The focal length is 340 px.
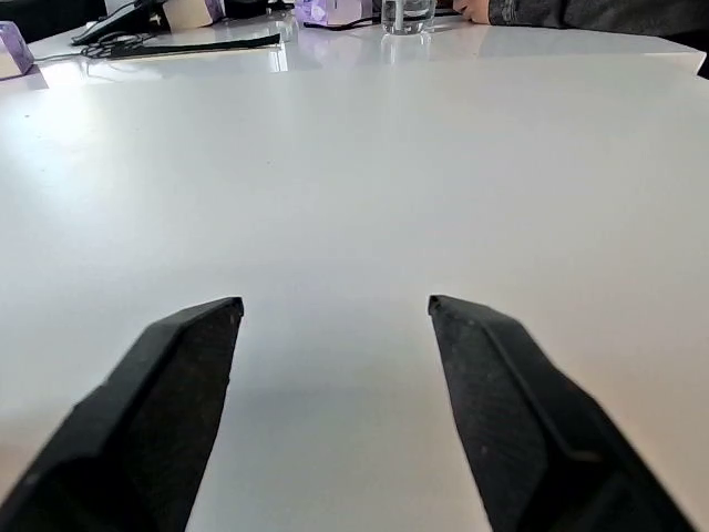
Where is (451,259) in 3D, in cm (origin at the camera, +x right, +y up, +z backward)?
(4.7, 1.2, -15.6)

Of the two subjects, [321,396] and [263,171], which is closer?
[321,396]

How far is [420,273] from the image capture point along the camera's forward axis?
152mm

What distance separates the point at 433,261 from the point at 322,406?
3.32 inches

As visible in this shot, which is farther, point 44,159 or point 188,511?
point 44,159

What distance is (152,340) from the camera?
69mm

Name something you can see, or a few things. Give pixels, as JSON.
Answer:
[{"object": "glass", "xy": [403, 14]}]

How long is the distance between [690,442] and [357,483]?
0.329ft

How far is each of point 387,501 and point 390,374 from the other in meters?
0.038

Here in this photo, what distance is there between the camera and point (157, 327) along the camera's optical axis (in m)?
0.073

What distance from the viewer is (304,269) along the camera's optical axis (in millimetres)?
157

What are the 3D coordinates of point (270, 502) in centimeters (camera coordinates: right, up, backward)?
(-2.1, -5.7, -8.9)

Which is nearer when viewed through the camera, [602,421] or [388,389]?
[602,421]

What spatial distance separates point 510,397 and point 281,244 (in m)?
0.135

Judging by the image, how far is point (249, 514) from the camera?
0.286 feet

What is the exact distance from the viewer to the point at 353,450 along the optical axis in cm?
9.8

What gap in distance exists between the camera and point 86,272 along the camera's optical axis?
0.164 metres

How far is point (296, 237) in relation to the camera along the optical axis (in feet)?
0.575
